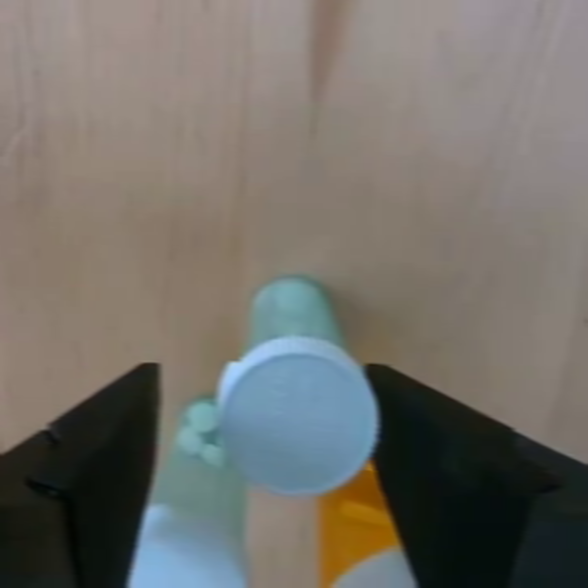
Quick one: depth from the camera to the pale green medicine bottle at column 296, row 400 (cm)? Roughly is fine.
8 cm

